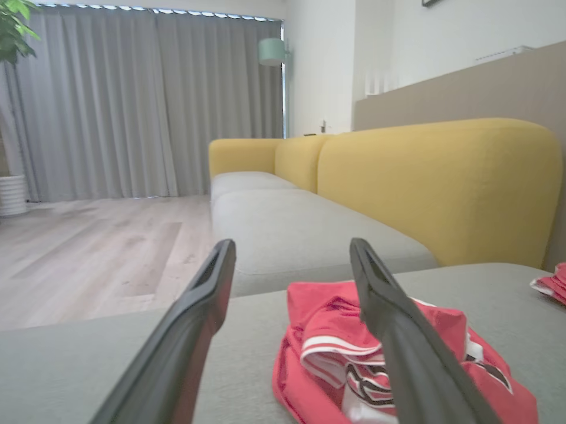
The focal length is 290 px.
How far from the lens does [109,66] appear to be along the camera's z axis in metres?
3.106

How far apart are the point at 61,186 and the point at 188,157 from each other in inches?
55.86

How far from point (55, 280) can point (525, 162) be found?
1.825 meters

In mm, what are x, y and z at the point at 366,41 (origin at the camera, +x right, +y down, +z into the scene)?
(522, -1070, 1814)

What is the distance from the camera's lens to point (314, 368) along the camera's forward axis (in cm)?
23.8

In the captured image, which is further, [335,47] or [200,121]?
[200,121]

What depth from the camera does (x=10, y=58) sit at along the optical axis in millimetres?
2299

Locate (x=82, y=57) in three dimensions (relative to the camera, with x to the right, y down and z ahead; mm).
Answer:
(-2089, -1618, 3035)

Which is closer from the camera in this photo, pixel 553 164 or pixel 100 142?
pixel 553 164

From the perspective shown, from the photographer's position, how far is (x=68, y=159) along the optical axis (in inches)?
125.03

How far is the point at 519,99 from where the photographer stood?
85.2 centimetres

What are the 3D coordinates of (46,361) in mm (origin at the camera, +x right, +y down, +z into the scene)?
(-260, 165, 305)

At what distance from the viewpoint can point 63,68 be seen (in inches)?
118.77

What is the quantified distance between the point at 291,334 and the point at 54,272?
1595mm

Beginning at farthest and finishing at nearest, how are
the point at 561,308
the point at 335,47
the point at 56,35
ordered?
the point at 56,35
the point at 335,47
the point at 561,308

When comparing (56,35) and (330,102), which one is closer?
(330,102)

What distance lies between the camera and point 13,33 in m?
2.303

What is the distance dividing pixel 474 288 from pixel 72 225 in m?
2.649

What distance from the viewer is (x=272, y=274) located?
62.5 cm

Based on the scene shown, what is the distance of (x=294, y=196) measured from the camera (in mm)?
1369

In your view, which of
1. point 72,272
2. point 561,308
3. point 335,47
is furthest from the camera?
point 335,47

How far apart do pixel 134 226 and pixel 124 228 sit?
0.245 feet

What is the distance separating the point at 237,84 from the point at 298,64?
845 millimetres
